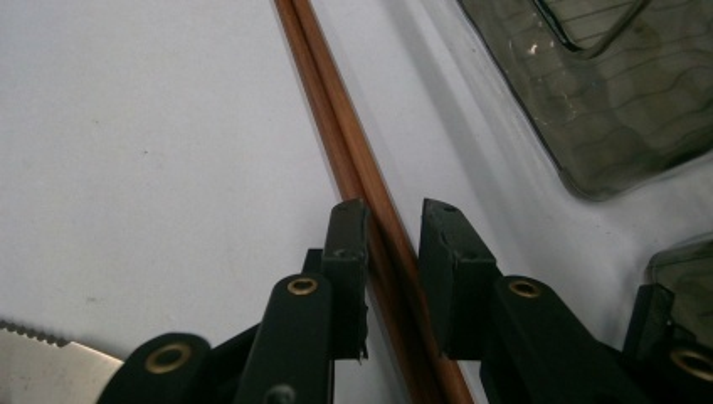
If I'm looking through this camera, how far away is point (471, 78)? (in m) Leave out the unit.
0.136
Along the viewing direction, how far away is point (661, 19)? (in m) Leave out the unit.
0.079
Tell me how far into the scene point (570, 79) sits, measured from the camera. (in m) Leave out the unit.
0.106
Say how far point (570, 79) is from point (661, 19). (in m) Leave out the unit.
0.028
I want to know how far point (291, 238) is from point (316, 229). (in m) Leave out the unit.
0.008
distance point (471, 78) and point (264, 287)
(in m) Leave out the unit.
0.104
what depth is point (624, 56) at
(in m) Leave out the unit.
0.089
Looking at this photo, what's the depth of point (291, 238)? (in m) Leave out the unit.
0.114
